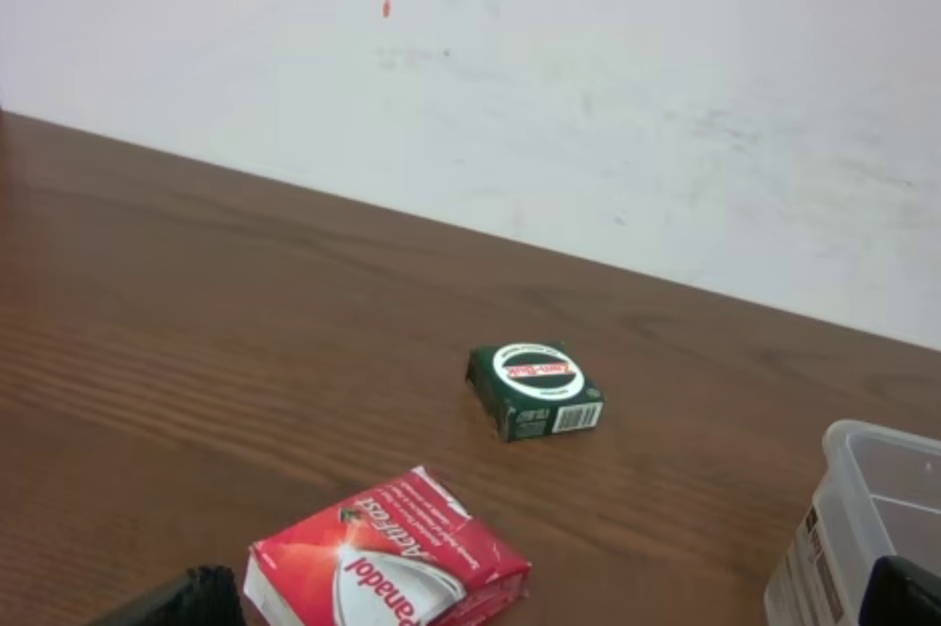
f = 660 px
Gripper tips nearest to the dark green packet near (536, 389) or the red packet near (387, 590)?
Answer: The red packet, it's closer.
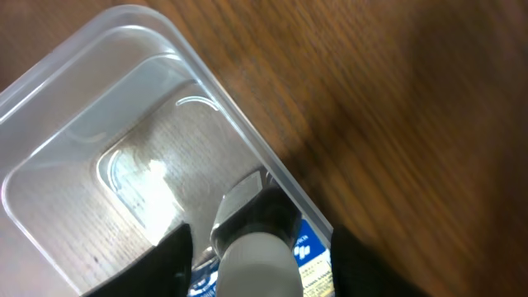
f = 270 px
Gripper tips nearest to the blue box near (309, 247) or the container near (124, 124)?
Answer: The blue box, it's closer.
